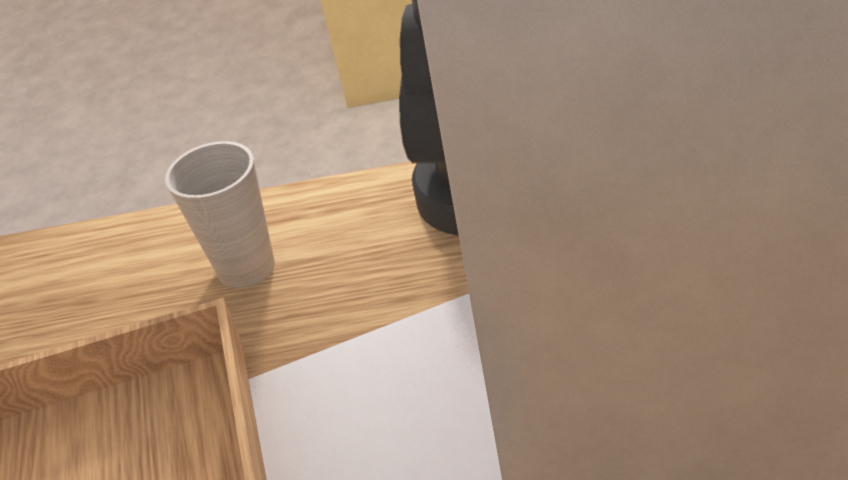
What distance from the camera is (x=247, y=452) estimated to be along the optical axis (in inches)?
26.65

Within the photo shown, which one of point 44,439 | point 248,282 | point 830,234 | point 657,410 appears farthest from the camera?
point 248,282

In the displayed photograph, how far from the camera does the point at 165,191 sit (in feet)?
8.558

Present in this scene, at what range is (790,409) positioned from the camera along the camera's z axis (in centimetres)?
53.5

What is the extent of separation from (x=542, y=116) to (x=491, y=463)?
1.176ft

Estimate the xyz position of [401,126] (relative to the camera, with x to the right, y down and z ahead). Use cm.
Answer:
(-1.9, -9.4, 83.2)

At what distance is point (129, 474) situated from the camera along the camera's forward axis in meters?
0.744

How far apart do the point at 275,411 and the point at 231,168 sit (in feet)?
0.730

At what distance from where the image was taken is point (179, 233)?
37.57 inches

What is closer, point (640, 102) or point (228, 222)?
point (640, 102)

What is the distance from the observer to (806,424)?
0.544m

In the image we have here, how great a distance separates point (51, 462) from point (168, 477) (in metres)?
0.100

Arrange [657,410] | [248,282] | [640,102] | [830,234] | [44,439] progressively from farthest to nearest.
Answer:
1. [248,282]
2. [44,439]
3. [657,410]
4. [830,234]
5. [640,102]

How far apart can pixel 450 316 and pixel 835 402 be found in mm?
346

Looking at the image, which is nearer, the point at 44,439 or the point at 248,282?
the point at 44,439

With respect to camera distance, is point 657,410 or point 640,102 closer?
point 640,102

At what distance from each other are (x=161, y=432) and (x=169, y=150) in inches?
81.80

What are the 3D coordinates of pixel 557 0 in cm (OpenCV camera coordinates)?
(5.0, -9.0, 37.6)

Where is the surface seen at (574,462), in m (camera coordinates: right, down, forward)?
(0.085, 0.126, 0.568)

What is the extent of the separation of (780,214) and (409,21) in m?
0.439

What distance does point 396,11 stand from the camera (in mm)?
2584

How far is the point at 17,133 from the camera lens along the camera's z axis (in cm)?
293.9

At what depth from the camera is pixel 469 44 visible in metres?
0.388
